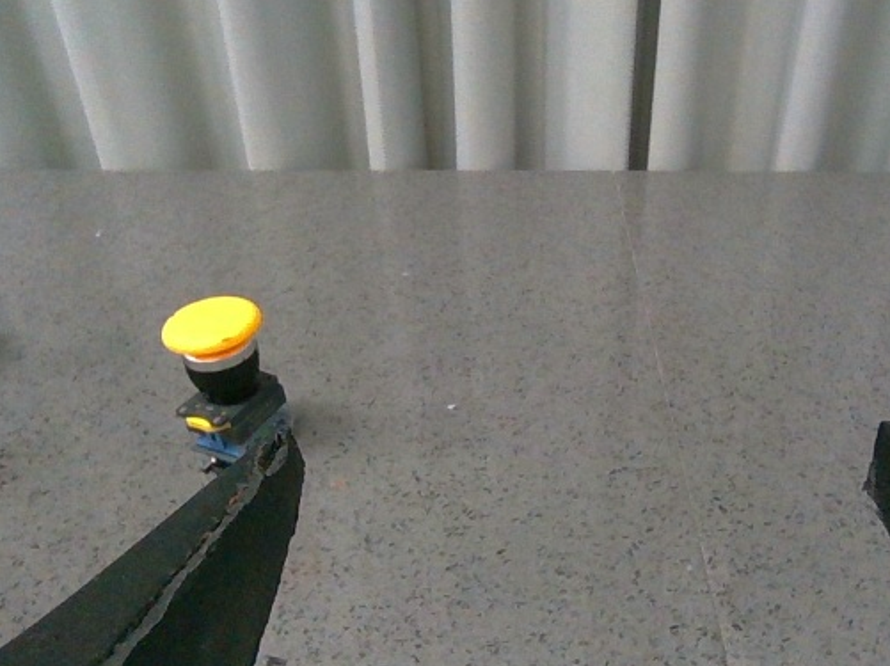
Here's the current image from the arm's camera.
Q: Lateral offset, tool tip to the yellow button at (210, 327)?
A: 13.0cm left, approximately.
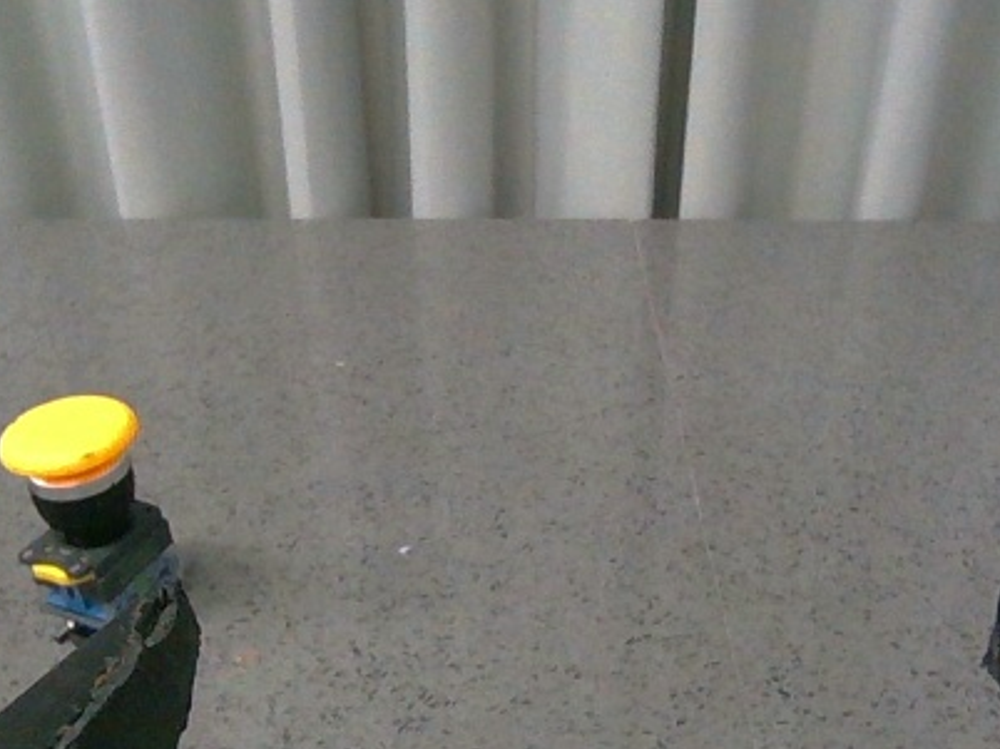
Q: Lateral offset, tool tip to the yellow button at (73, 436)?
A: 12.9cm left, approximately.
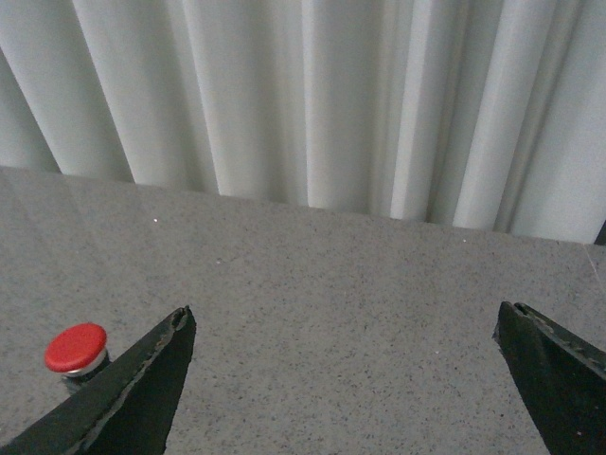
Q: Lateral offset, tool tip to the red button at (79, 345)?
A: 16.1cm left, approximately.
